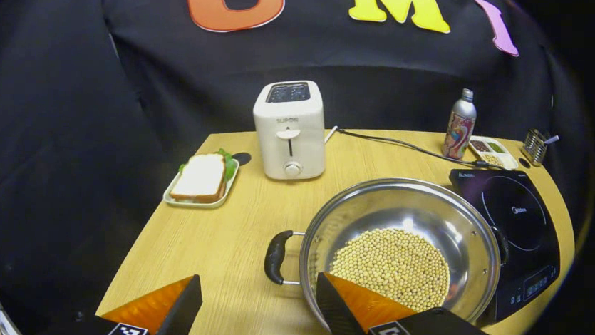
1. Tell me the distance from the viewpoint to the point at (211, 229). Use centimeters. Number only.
34.5
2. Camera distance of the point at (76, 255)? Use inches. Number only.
14.5
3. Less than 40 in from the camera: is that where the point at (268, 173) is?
Yes
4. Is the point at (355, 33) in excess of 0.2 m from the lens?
Yes
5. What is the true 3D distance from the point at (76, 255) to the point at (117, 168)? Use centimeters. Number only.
33.5
